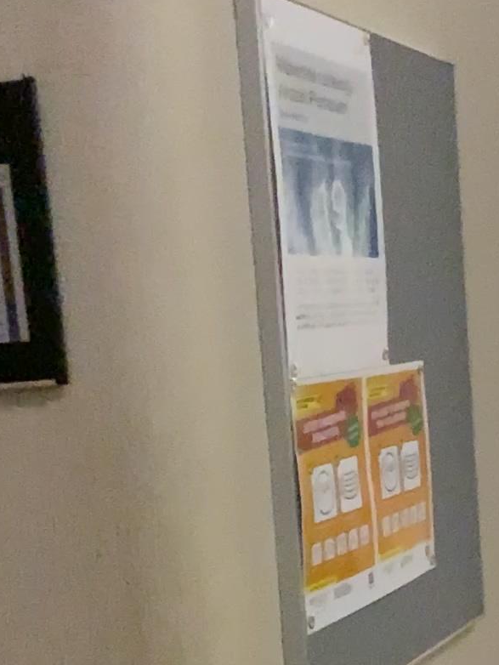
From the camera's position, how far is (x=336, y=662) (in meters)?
1.14

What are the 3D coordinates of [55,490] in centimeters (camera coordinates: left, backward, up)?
(14, -98, -11)

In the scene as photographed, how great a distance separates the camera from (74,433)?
38.2 inches

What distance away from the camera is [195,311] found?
39.4 inches

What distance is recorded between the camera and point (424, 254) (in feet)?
4.51

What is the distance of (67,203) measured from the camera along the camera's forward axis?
967mm

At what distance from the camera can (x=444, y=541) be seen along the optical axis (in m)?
1.37

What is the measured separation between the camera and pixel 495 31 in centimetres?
166

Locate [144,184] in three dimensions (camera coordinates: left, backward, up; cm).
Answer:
(7, -97, 10)

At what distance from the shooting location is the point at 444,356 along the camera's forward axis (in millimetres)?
1400

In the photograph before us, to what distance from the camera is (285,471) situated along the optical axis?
1083mm
